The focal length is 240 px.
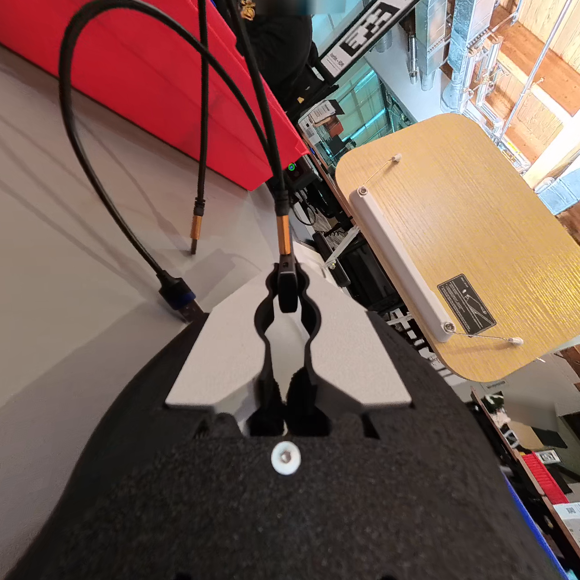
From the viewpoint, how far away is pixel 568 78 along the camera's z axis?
2815mm

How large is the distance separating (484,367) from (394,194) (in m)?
0.237

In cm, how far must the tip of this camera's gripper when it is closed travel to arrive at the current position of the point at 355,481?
11.9

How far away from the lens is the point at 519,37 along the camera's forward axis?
304.6 centimetres

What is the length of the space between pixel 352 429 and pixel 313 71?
5.763 ft

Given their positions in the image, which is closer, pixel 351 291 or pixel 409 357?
pixel 409 357

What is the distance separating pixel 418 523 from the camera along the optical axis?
4.1cm

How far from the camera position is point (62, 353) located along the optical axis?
0.100m

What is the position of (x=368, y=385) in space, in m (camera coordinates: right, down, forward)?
(0.022, 0.027, 0.068)

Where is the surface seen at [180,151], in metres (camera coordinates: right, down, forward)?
(-0.121, -0.152, 0.268)

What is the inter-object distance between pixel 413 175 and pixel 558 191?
3.930m

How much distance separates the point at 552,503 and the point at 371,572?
9.566 ft

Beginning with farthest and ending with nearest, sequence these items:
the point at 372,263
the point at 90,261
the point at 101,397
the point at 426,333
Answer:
the point at 372,263 → the point at 426,333 → the point at 90,261 → the point at 101,397

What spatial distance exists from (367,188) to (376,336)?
0.994ft

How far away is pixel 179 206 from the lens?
217 millimetres

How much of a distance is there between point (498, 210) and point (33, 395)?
0.460 m

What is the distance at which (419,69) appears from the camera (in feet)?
14.502

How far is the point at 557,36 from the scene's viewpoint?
2754mm

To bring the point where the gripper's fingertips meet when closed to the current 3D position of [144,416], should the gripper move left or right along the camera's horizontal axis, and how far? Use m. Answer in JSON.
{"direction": "left", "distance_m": 0.036}

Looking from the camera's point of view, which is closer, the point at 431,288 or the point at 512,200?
the point at 431,288

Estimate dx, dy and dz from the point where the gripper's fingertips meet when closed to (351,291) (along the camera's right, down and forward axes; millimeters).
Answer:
(451, 30, 1632)

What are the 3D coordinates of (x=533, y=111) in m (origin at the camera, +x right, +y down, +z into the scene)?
(3.612, -2.637, 3.603)

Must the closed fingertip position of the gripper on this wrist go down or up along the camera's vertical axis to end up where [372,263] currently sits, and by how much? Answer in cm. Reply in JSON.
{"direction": "up", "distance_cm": 17.3}

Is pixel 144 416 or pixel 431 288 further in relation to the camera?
pixel 431 288

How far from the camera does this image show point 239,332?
8.6 centimetres

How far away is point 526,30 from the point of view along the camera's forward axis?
118.57 inches

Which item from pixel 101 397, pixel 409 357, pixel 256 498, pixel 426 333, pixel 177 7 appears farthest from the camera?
pixel 426 333
